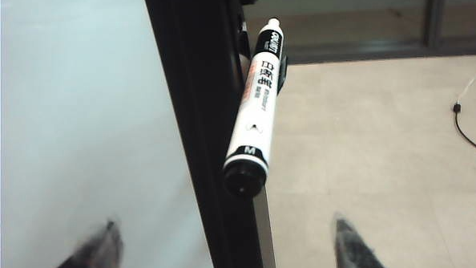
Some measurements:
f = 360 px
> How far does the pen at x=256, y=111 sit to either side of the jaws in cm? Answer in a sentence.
The sideways correction needed to align the end effector with the pen at x=256, y=111 is 0.6 cm right.
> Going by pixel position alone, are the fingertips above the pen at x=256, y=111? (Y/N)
N.
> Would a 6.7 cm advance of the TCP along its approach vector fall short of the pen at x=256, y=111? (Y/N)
N
